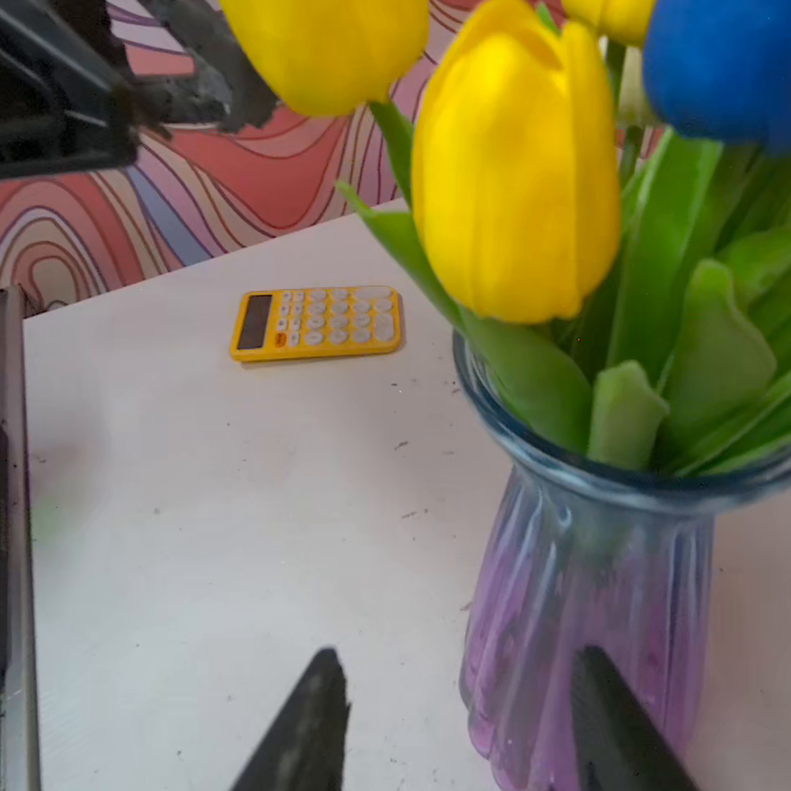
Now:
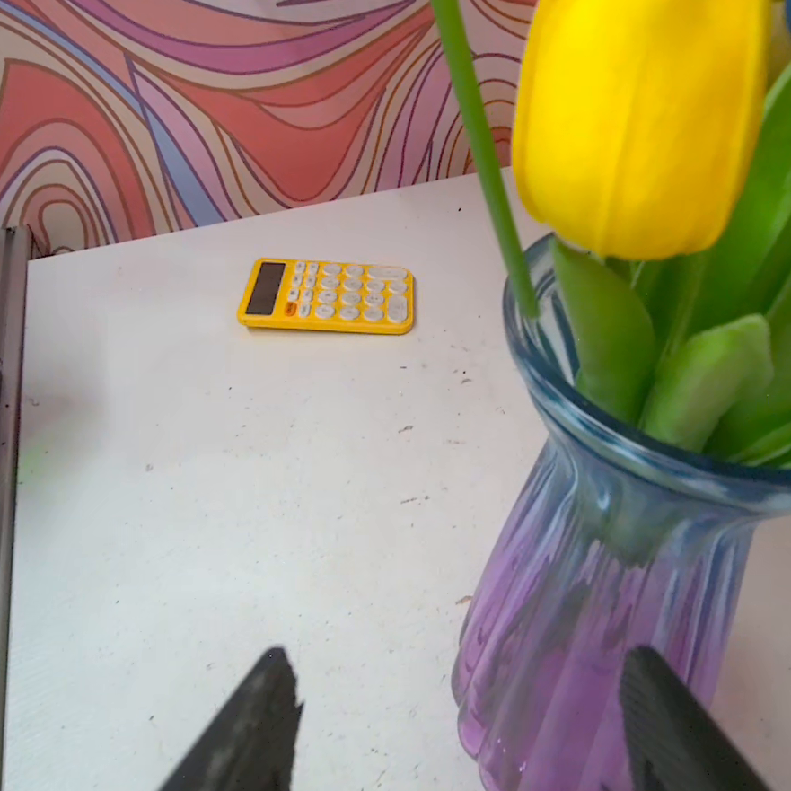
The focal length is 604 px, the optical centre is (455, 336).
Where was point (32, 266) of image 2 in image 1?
[27, 324]
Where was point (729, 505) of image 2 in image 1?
[665, 512]
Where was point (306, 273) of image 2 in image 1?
[293, 302]
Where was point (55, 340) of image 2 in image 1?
[55, 396]
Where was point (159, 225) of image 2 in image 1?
[147, 269]
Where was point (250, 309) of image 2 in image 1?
[242, 344]
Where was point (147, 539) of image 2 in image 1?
[161, 581]
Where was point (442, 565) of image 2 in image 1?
[445, 574]
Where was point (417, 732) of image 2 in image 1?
[433, 738]
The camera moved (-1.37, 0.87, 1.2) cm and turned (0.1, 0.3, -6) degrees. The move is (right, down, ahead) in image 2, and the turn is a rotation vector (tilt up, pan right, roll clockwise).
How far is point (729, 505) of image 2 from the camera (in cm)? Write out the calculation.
Same point in image 1: (665, 512)
Lens distortion: small, but non-square pixels can throw off triangulation
Depth ≈ 12.1 cm
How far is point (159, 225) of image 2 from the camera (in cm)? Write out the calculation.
Same point in image 1: (147, 269)
Lens distortion: small, but non-square pixels can throw off triangulation
Depth ≈ 65.7 cm
